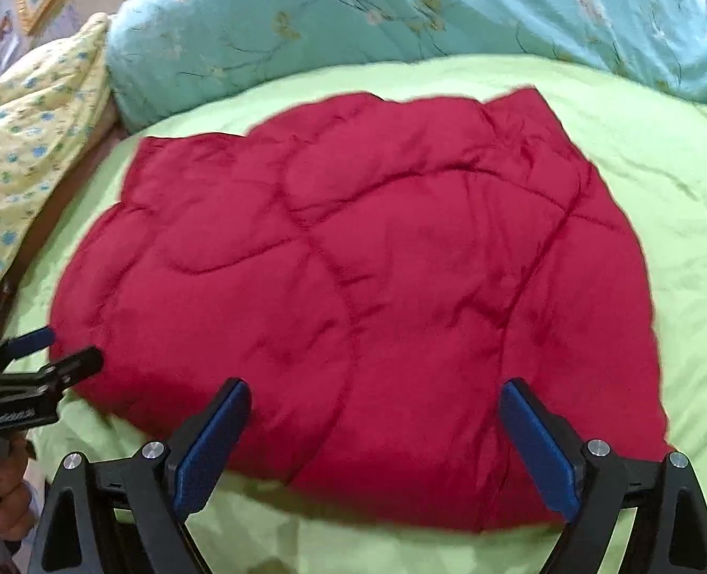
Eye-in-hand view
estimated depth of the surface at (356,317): 13.3 cm
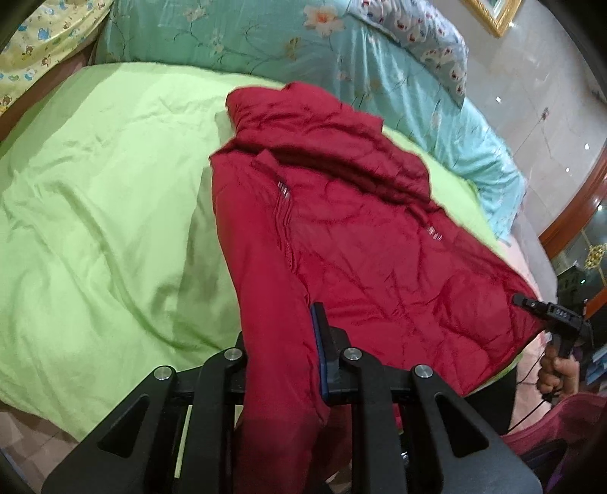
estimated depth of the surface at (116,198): 22.3 cm
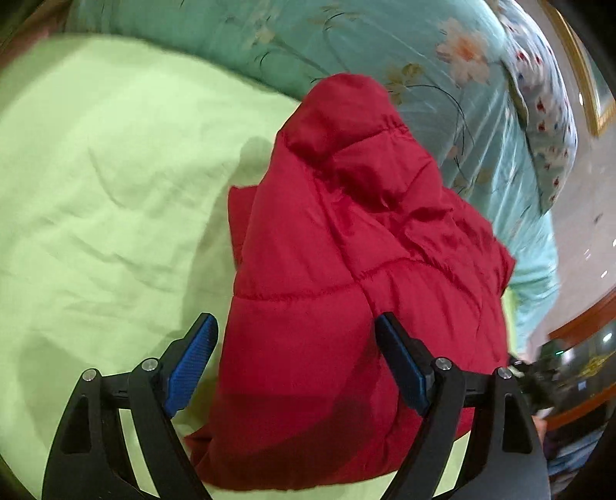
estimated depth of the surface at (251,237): 11.6 cm
